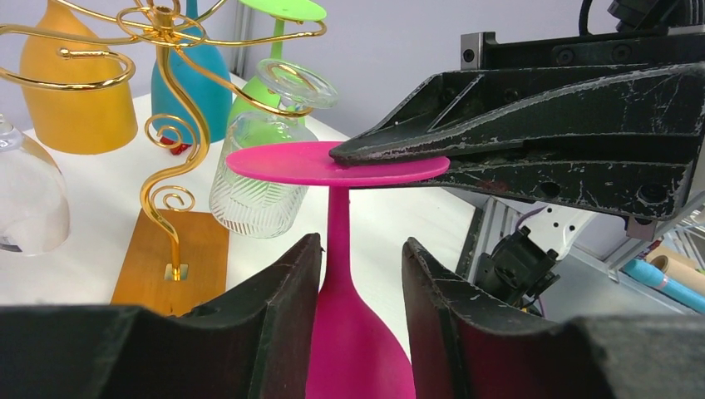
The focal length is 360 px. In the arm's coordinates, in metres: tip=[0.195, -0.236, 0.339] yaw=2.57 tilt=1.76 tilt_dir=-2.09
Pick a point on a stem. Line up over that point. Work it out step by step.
Stem: pixel (338, 276)
Going straight down, the gripper lands at: (358, 246)
Error right in the picture ≈ -0.006 m
Error up in the picture ≈ -0.015 m
Picture right, in the arm's axes = (cos(yaw), sin(yaw)) = (cos(2.57), sin(2.57)) = (-0.841, 0.541)
Picture up, in the arm's axes = (-sin(yaw), cos(yaw)) = (-0.541, -0.841)
Move = error right · picture right + error up · picture up = -0.006 · (-0.841, 0.541) + (-0.015) · (-0.541, -0.841) = (0.013, 0.009) m
Target = tip + move = (0.195, -0.236) + (0.013, 0.009) = (0.208, -0.227) m
Distance to move = √(0.013² + 0.009²) = 0.016 m
Lined up to begin with (within 0.02 m)? 0.016 < 0.02, so yes
